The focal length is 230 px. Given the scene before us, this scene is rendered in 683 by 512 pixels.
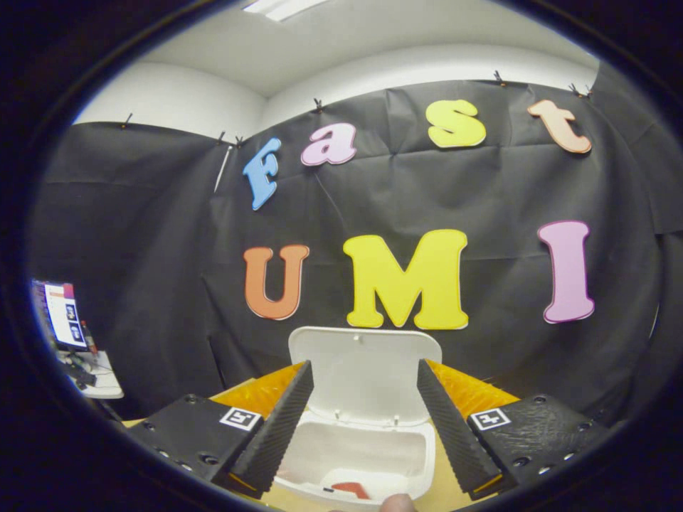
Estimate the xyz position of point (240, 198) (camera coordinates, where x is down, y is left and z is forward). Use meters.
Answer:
(-0.308, 0.479, 0.961)

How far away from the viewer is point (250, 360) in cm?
82.9

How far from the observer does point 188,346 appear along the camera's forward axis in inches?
31.39

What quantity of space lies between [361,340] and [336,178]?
24.82 inches

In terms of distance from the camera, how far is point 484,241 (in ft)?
1.607

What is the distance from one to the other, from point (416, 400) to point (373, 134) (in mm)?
840

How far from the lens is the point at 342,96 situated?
0.819m

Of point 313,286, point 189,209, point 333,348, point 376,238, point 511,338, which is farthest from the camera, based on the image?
point 189,209

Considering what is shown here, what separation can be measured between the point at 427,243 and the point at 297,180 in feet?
1.776

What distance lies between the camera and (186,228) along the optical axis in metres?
0.898

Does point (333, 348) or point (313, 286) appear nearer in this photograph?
point (333, 348)

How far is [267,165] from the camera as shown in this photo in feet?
2.957

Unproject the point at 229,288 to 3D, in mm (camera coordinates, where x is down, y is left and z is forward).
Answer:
(151, 486, 881)

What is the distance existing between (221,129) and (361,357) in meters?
1.836

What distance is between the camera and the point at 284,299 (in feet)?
2.514

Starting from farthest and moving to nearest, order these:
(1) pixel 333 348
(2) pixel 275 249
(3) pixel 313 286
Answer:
(2) pixel 275 249, (3) pixel 313 286, (1) pixel 333 348

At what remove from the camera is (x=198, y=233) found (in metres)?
0.927

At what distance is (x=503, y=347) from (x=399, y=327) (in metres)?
0.297

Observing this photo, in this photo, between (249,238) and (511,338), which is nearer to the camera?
(511,338)

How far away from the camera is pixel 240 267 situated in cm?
88.5

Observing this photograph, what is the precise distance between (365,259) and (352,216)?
153mm

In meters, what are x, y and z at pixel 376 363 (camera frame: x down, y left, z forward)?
(0.140, -0.037, 0.230)

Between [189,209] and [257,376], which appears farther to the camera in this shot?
[189,209]
